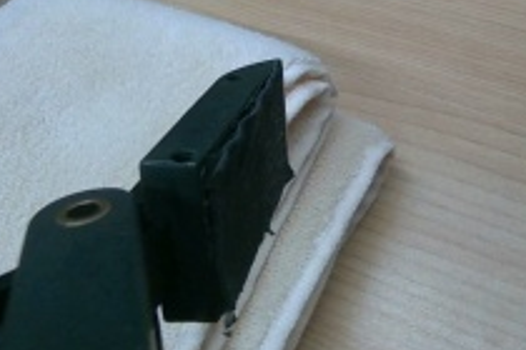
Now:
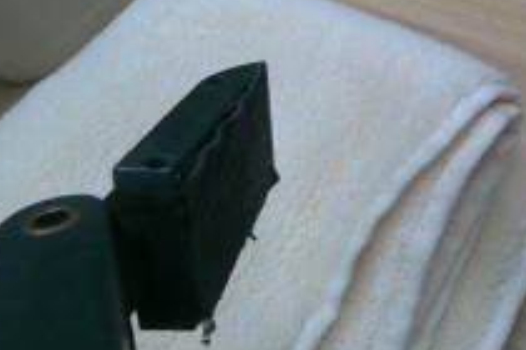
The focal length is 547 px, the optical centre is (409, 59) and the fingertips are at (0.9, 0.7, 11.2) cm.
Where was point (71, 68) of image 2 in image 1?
out of view
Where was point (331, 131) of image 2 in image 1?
[163, 115]
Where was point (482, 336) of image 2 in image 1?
[297, 279]
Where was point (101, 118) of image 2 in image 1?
out of view
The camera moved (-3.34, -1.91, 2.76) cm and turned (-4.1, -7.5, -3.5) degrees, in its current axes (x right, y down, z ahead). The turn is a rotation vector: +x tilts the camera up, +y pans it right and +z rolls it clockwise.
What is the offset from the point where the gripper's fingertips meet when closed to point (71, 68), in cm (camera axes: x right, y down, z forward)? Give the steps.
Match in image 1: out of view, so can't triangulate
Estimated depth ≈ 18.2 cm
Right of the camera ≈ -11.4 cm
Down from the camera ≈ 0.3 cm
From the fingertips = (right, down, depth) - fingertips = (-11.4, 0.3, 18.2) - (0.9, 0.7, 11.2) = (-12.3, -0.4, 7.0) cm
Between the fingers? no
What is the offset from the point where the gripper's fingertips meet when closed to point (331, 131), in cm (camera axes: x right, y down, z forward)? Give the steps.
Match in image 1: (163, 115)
Lens distortion: small
Corrected for the turn = (163, 115) rotated by (4.1, 7.5, 3.5) degrees = (244, 62)
Disparity in x = 244 - 331 = -87 px
Pixels from centre = 244 - 409 = -165 px
Depth = (focal length · move right - pixels from centre · move ahead) / disparity = (547 · (-3.34) - (-165) · 2.76) / (-87) = (-1826.98 - (-455.4)) / (-87) = -1371.58 / (-87) = 15.8 cm
Right of the camera = (x - centre x) · depth / focal length = (331 - 409) · 15.8 / 547 = -2.3 cm
Down from the camera = (y - centre y) · depth / focal length = (131 - 59) · 15.8 / 547 = 2.1 cm
From the fingertips = (right, down, depth) - fingertips = (-2.3, 2.1, 15.8) - (0.9, 0.7, 11.2) = (-3.2, 1.4, 4.6) cm
Between the fingers? no
